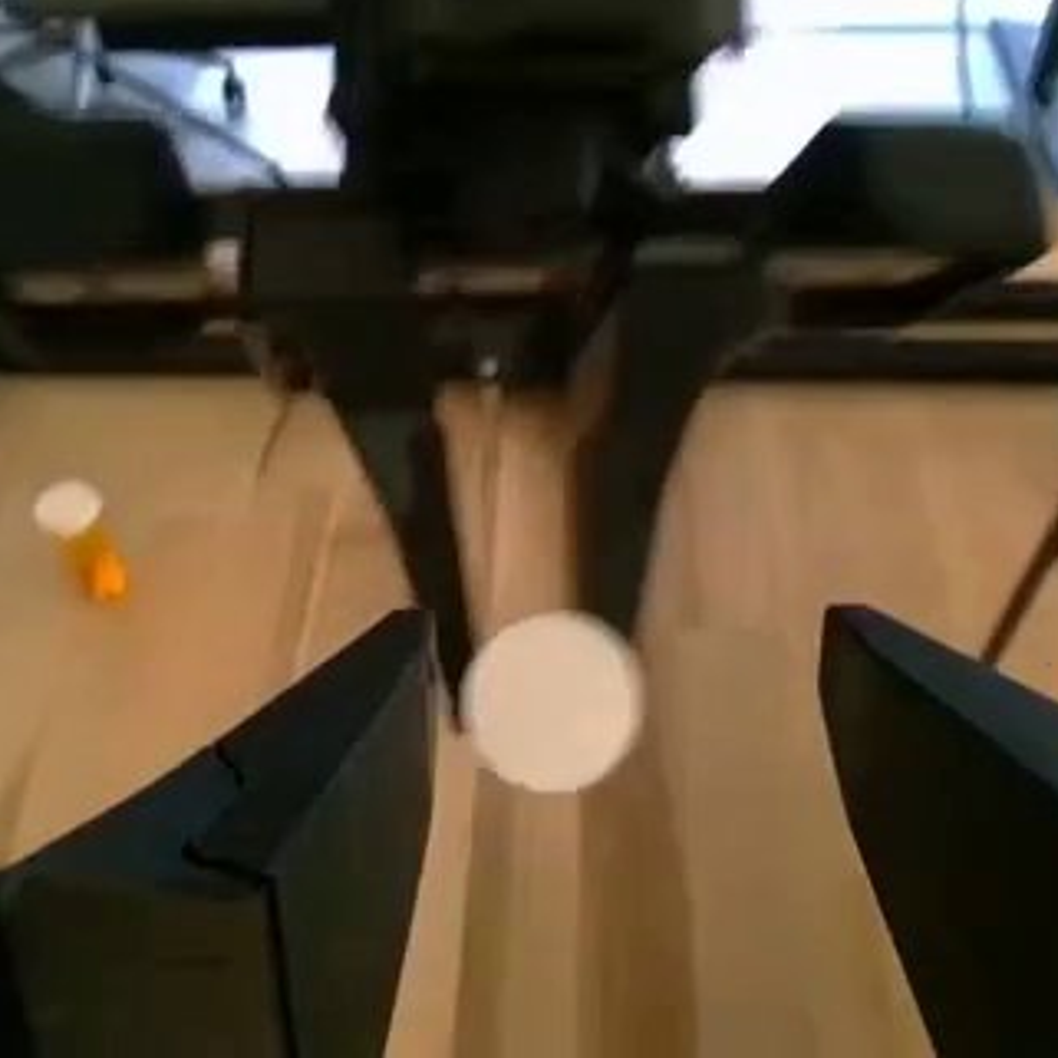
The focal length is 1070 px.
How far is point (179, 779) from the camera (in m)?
0.07
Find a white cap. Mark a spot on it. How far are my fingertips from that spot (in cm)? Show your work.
Where the fingertips would meet: pixel (648, 650), depth: about 10.9 cm
White cap: pixel (548, 697), depth: about 15.0 cm
Forward = object depth - fingertip depth = 15.0 - 10.9 = 4.1 cm
Right of the fingertips: about -1.0 cm
Down from the fingertips: about 1.4 cm
Straight-line distance = sqrt(forward^2 + right^2 + down^2) = sqrt(4.1^2 + (-1.0)^2 + 1.4^2) = 4.4 cm
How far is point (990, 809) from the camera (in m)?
0.07
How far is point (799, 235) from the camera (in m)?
0.18
